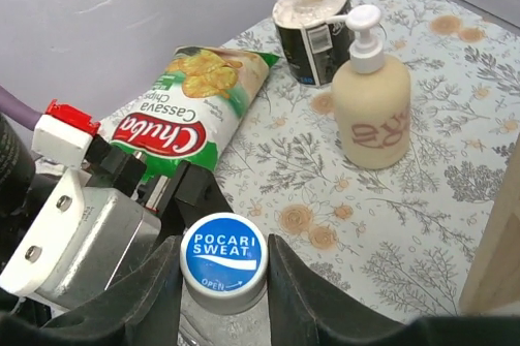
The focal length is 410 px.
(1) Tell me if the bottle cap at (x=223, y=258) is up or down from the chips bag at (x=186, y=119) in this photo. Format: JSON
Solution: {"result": "down"}
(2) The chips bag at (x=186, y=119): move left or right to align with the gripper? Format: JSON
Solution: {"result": "right"}
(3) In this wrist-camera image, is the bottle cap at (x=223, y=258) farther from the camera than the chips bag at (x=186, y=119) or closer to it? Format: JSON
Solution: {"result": "closer"}
